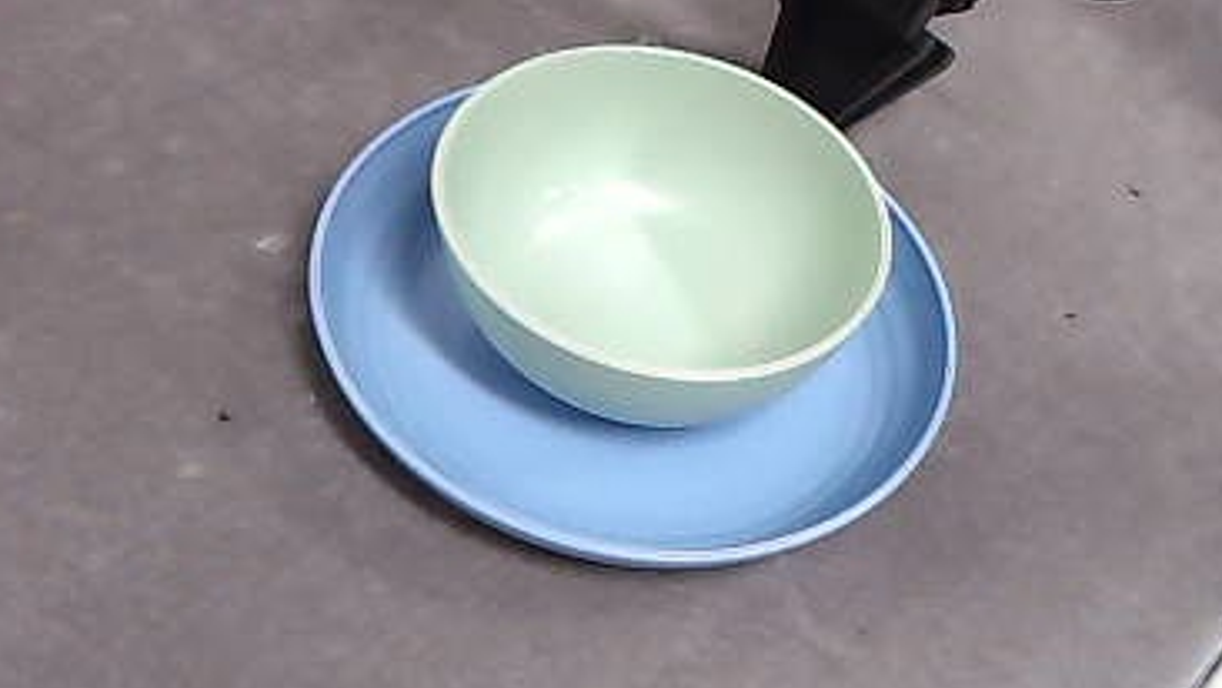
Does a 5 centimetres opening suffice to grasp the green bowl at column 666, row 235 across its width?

No.

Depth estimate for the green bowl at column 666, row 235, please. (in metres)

I'd say 0.502 metres.

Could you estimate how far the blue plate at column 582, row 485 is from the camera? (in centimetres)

That's 43.7 centimetres.

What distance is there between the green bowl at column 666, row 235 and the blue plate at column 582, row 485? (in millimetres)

Roughly 105 millimetres.

